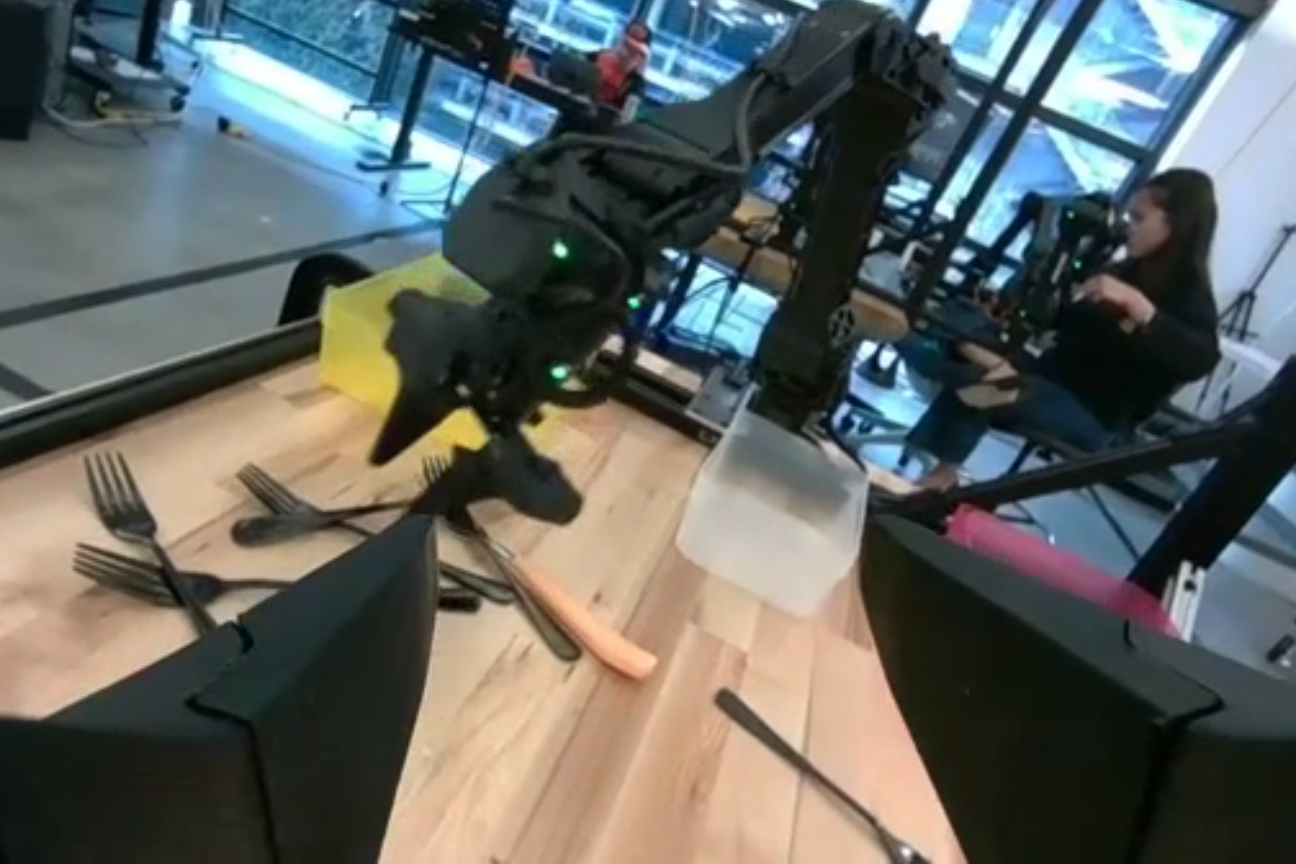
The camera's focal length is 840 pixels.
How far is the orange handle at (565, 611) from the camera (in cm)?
49.9
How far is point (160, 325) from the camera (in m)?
2.278
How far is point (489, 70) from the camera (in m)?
4.026
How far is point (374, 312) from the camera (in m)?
0.706
